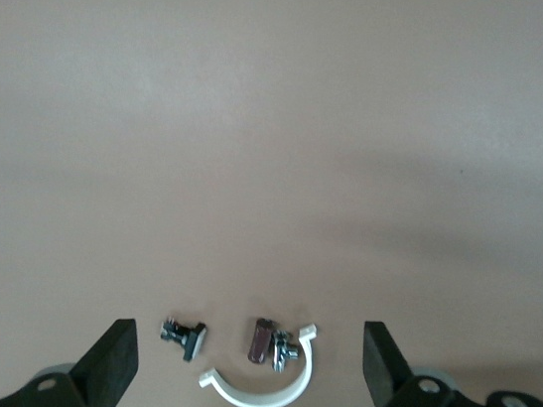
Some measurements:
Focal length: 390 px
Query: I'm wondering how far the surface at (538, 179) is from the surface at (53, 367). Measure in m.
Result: 0.787 meters
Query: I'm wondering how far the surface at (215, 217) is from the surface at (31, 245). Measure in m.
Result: 0.290 meters
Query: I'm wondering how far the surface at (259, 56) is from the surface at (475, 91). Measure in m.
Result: 0.291 meters
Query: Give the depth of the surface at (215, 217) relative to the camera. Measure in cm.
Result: 55.8 centimeters
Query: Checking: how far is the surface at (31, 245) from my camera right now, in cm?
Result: 58.5 centimeters
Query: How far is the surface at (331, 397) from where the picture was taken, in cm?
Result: 60.7 centimeters
